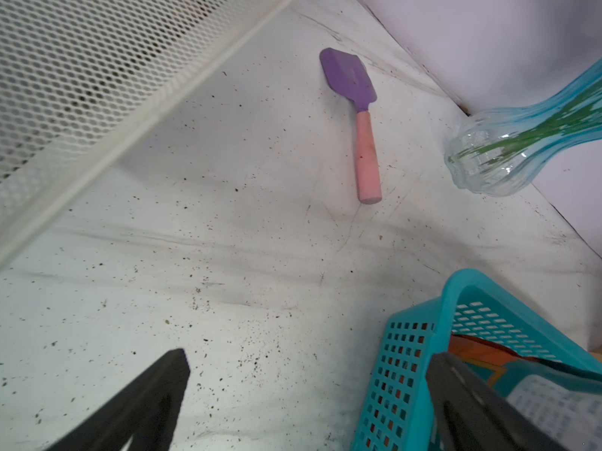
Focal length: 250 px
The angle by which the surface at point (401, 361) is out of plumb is 14 deg.
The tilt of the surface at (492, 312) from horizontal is 73 deg.
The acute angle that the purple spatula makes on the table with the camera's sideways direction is 77 deg.
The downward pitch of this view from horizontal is 66 deg.
